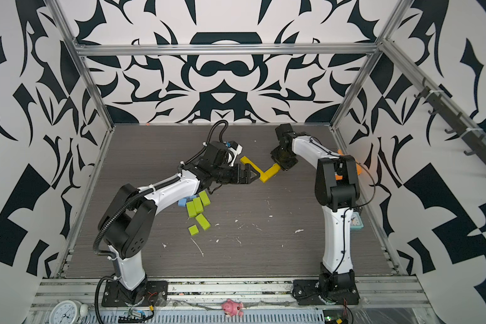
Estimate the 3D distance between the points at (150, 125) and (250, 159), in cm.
55.9
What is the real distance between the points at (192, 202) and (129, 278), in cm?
38.8
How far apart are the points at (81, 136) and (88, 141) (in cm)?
6.4
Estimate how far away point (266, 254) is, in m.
0.836
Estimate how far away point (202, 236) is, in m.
0.874
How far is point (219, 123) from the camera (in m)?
0.696
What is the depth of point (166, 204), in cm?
54.9
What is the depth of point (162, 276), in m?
0.793
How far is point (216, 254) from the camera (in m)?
0.836
